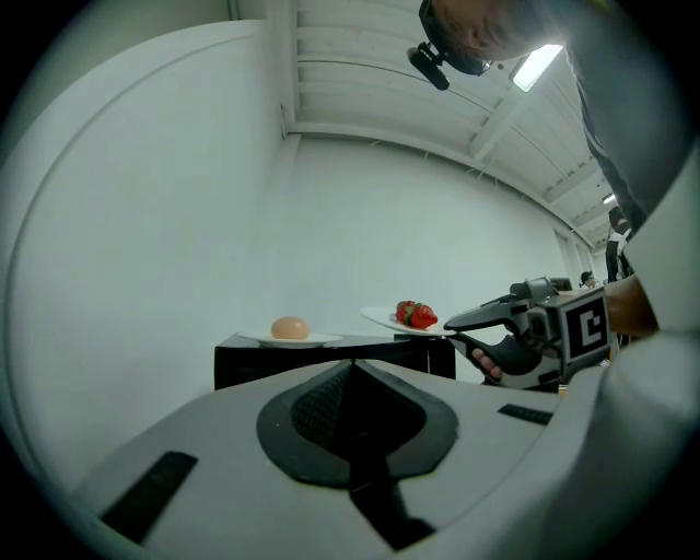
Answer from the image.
Check whether the distance from the camera to the surface at (229, 322) is below 200cm. Reply YES or NO. YES.
How far does the camera sit from the surface at (272, 135)? 98.9cm.
please estimate depth for the surface at (324, 260) That's 106.0cm.
